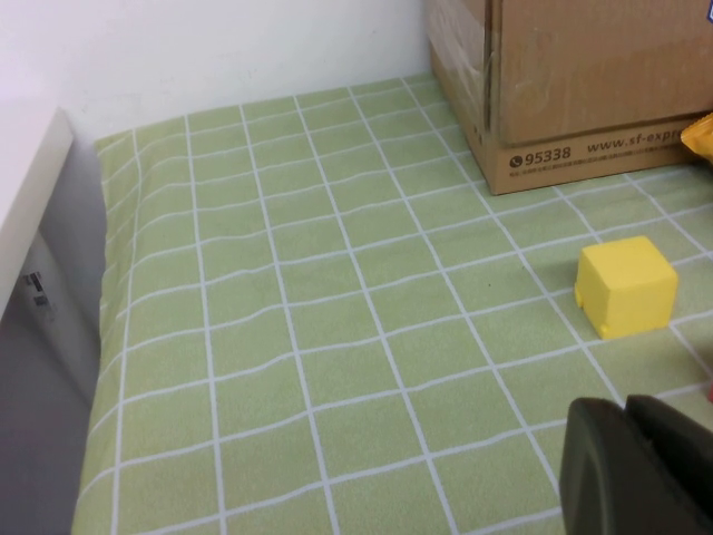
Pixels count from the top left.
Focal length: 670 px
Would you mind estimating how wide the yellow cube at 626,283 is?
Answer: 56 millimetres
Please estimate how far the white panel at 29,213 lies from the yellow cube at 626,283.
Answer: 432 millimetres
How far away from the viewer does the white panel at 29,213 sit?
Answer: 524 millimetres
What is the distance between the camera and the yellow cube at 626,283?
Answer: 345 millimetres
